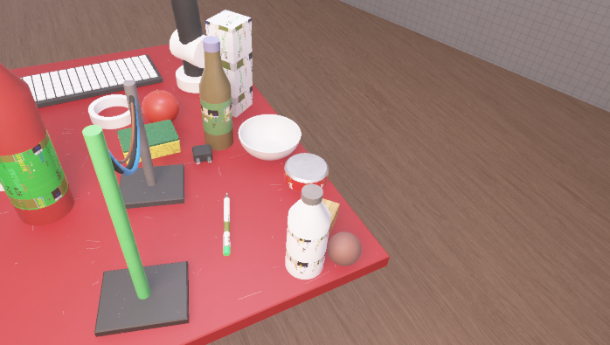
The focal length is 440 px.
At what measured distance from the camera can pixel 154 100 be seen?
0.921 meters

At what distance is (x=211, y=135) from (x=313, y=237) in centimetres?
36.9

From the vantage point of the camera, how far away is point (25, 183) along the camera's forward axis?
0.684 metres

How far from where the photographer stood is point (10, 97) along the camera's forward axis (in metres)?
0.604

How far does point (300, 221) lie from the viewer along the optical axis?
2.056 feet

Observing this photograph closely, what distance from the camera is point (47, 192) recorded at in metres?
0.715

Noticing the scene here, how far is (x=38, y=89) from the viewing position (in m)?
1.007

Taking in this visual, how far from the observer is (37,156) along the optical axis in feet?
2.201

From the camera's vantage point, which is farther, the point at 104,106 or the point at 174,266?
the point at 104,106

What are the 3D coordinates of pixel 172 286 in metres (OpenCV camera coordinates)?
(-0.197, 0.170, 0.663)

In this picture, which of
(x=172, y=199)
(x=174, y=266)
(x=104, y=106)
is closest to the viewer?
(x=174, y=266)

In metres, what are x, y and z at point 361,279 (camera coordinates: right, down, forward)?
(0.232, 0.438, 1.831)

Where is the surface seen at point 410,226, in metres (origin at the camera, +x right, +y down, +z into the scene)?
(0.487, 0.251, 2.059)

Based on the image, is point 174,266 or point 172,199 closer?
point 174,266

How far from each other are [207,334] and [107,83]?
2.253 ft

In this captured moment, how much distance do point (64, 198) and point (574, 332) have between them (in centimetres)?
183.1

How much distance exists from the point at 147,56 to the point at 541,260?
180.3cm

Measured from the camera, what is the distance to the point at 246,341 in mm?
1605

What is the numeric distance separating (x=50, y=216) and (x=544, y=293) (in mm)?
1840

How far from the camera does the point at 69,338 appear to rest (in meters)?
0.611

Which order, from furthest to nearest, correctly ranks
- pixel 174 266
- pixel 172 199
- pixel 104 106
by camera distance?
pixel 104 106 → pixel 172 199 → pixel 174 266

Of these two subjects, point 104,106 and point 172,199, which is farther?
point 104,106

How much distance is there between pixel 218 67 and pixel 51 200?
0.359 meters
